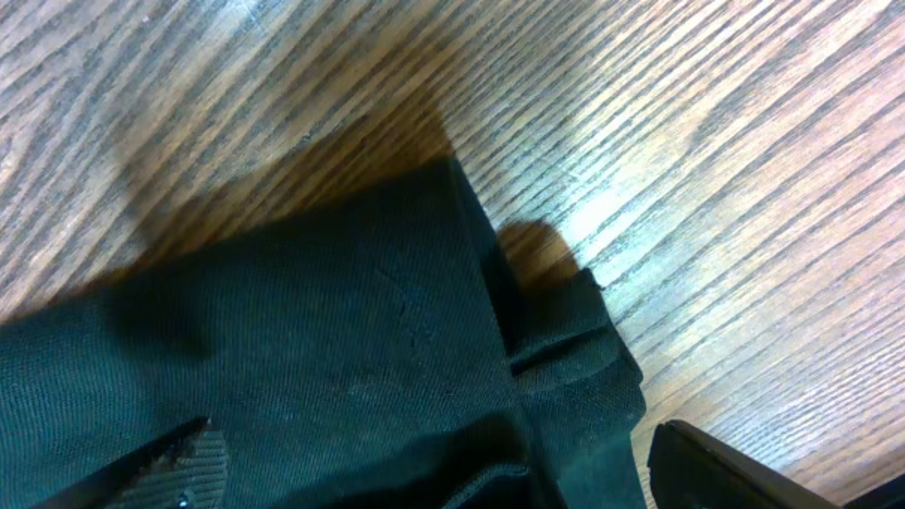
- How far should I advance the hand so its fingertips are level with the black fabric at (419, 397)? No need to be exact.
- About 2 cm, forward only.
